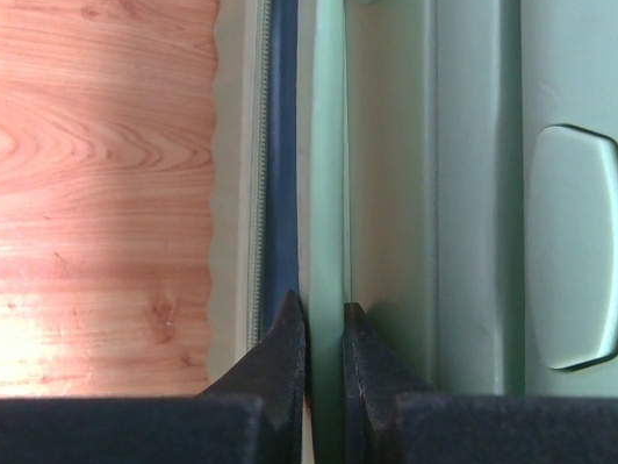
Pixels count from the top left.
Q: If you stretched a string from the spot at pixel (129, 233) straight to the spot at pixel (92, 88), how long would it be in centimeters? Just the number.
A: 8.0
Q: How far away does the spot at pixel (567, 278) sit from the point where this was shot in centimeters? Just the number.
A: 9.3
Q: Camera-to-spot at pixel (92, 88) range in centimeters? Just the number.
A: 27.7
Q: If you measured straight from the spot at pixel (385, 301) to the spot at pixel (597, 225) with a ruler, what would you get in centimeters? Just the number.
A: 5.1
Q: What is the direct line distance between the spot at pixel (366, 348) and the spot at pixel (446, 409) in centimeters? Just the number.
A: 7.0
